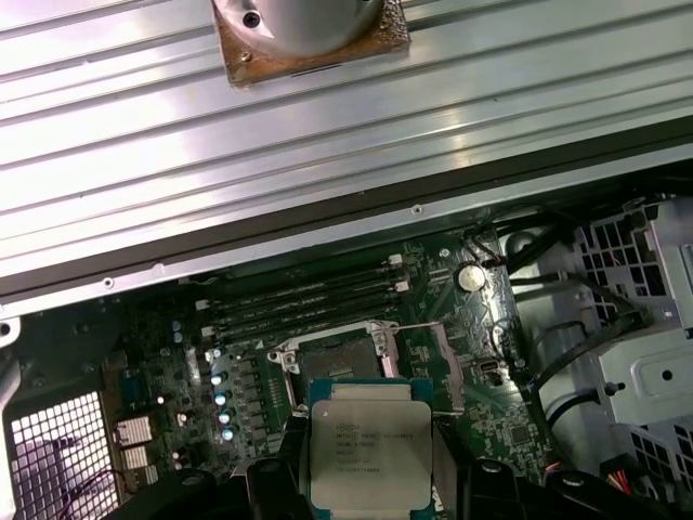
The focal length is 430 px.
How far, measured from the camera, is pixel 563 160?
185mm

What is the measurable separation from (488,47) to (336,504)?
1.214 feet

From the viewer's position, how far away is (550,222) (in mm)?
347

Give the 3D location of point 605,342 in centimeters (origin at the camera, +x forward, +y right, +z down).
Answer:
(25.3, 15.4, 4.6)

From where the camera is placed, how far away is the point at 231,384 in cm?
32.5

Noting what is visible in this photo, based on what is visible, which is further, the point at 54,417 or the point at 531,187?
the point at 54,417

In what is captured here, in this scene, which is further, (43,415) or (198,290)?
(198,290)

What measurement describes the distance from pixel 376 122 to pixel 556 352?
238 mm

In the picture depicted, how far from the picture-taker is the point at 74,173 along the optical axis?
1.169ft

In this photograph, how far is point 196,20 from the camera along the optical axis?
0.365m

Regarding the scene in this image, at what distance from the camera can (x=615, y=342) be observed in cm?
24.6

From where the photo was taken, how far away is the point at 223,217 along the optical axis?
1.147 ft

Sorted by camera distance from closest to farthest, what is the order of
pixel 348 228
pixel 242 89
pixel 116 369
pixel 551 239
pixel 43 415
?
pixel 348 228 → pixel 43 415 → pixel 116 369 → pixel 551 239 → pixel 242 89

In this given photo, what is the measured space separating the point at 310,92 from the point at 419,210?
0.746 ft

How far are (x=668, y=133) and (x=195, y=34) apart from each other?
0.354 m

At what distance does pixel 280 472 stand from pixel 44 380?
0.191 metres

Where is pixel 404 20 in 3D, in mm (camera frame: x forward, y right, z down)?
(357, 48, -206)

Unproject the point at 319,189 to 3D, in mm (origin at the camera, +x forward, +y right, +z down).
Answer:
(352, -22, -63)

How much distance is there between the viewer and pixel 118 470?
29.2cm

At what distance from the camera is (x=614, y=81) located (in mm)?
357

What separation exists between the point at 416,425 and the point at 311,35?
0.303 meters

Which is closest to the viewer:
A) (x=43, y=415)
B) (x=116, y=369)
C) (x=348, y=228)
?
(x=348, y=228)

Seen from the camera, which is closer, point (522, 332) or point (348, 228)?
point (348, 228)
